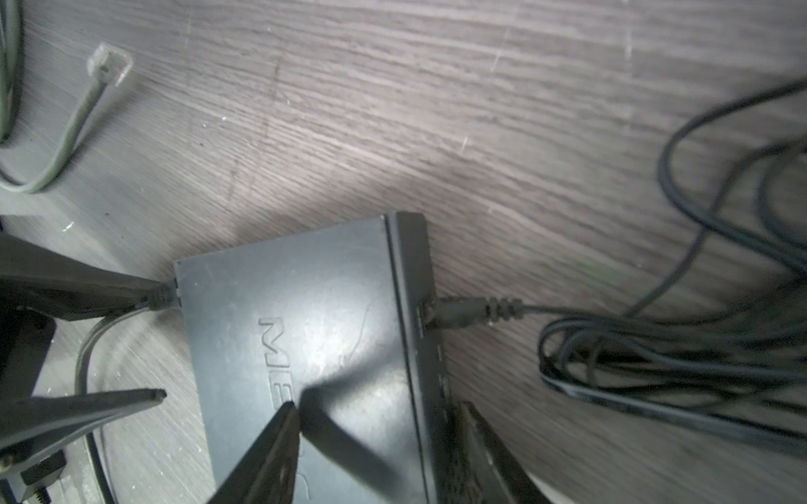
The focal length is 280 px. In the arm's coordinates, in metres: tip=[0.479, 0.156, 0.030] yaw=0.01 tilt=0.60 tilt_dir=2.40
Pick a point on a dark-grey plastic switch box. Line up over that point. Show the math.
Dark-grey plastic switch box: pixel (301, 308)
Where the gripper would land: (384, 415)
Gap right in the image ~ -0.022 m
Gap up in the image ~ 0.035 m
Image right, in the arm's axes = (cos(yaw), sin(yaw)) = (cos(0.01), sin(0.01)) = (1.000, 0.010)
Image up, in the arm's axes = (-sin(yaw), cos(yaw)) = (-0.010, 1.000)
Move = gap right * image right + gap up * image up = -0.022 * (1.000, 0.010) + 0.035 * (-0.010, 1.000) = (-0.022, 0.035) m
New position = tip + move = (0.479, 0.156) + (-0.022, 0.035) = (0.457, 0.191) m
Length of the move = sqrt((-0.022)**2 + 0.035**2) = 0.041 m
Lined up already (within 0.02 m)? 0.041 >= 0.02, so no
